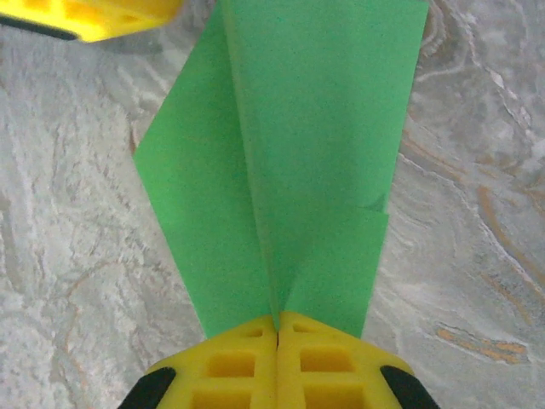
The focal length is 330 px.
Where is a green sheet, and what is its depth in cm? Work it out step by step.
Location: (266, 155)
Opposite edges: (145, 137), (390, 183)
Size in the image = √((390 - 145)² + (183 - 137)²) = 249 px
True size ≈ 9.8 cm
Depth = focal length × true size / size in the image = 330 × 9.8 / 249 = 13.0 cm
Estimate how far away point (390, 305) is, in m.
0.101
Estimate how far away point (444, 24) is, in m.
0.141
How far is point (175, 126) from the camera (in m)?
0.136
